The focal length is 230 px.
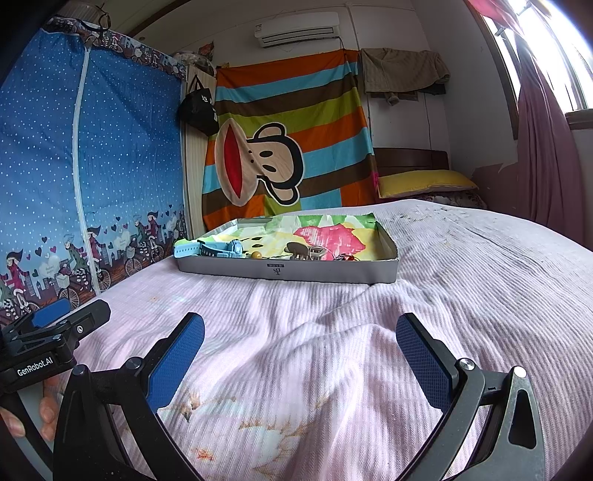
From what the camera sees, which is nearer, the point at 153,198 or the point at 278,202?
the point at 153,198

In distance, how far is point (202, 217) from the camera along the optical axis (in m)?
1.524

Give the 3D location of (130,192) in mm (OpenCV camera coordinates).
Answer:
(-768, -265, 816)

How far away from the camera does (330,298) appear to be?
26.7cm

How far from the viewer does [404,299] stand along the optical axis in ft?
0.731

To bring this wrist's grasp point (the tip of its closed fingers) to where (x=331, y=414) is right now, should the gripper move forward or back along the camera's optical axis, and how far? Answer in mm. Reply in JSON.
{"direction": "back", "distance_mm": 21}

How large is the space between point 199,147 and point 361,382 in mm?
1686

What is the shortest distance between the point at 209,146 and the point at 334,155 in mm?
942

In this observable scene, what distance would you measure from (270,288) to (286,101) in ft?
5.886

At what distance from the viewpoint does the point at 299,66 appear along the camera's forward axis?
1.491 meters

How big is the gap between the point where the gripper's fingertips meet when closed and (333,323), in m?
0.102

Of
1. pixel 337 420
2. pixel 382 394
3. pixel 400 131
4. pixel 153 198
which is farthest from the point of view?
pixel 400 131

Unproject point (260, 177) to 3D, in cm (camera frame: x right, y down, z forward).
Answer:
(-25.6, -50.1, 150.3)

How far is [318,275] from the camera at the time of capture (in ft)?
0.984

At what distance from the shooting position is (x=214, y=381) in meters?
0.135

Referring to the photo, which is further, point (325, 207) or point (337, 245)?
point (325, 207)

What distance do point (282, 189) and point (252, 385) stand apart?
5.013 ft

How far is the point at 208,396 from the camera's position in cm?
11.8

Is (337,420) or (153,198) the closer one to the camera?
(337,420)

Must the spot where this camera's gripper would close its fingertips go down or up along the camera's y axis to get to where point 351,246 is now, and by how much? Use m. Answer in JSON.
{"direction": "up", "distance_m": 0.042}

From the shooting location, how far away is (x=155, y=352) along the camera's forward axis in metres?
0.071

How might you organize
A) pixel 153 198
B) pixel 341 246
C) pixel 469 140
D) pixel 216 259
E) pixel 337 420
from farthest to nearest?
pixel 469 140
pixel 153 198
pixel 341 246
pixel 216 259
pixel 337 420

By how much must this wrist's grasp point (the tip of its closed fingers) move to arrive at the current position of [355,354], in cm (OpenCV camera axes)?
(4.3, 4.4, 2.9)

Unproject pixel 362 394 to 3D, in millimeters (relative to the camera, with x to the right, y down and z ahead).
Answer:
(44, 98, 128)

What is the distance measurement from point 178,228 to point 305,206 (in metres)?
0.872

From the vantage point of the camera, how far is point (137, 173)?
846 millimetres

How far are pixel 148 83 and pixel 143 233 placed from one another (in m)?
0.856
